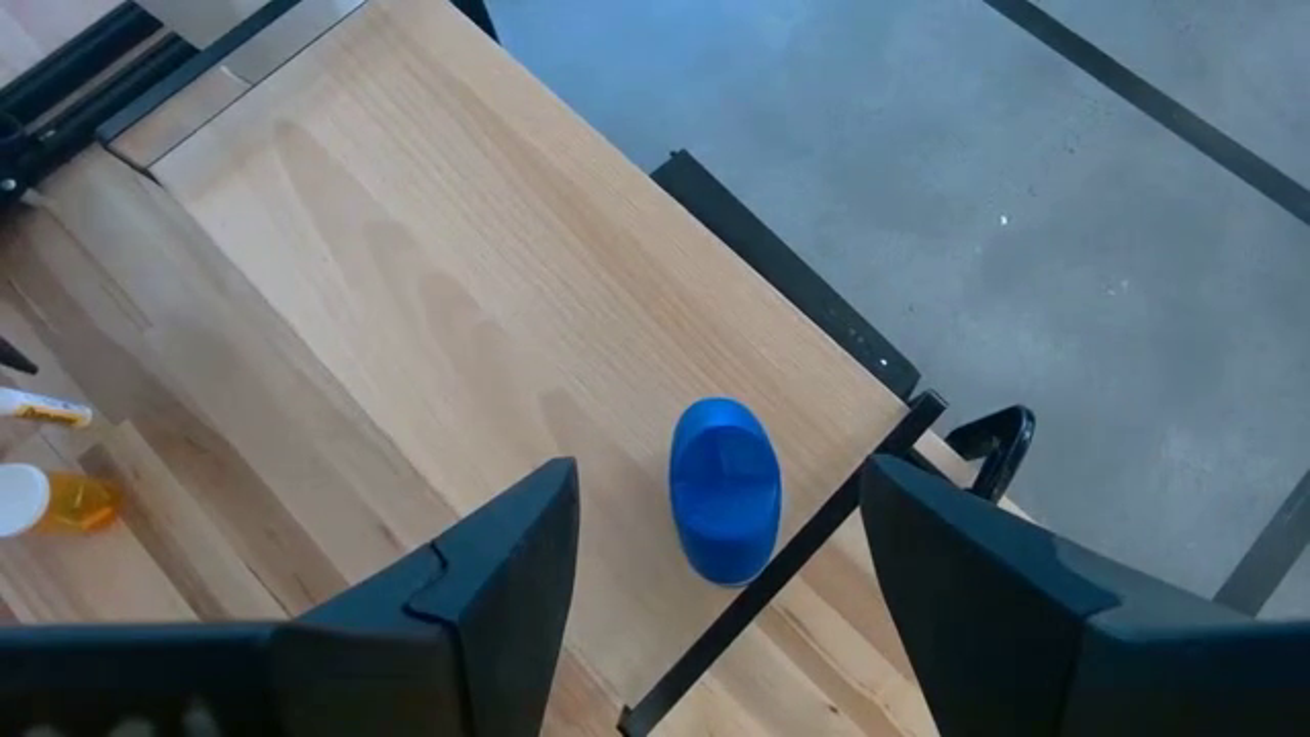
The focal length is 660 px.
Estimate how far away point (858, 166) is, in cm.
150.6
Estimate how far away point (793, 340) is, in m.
0.344
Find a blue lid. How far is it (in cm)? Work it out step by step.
Position in the image: (725, 478)
Edge pixels: (725, 398), (725, 584)
Size in pixels = 584 − 398 = 186 px
Actual size ≈ 7.0 cm
Depth = focal length × actual size / size in pixels = 660 × 7.0 / 186 = 24.8 cm
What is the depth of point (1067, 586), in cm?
6.4
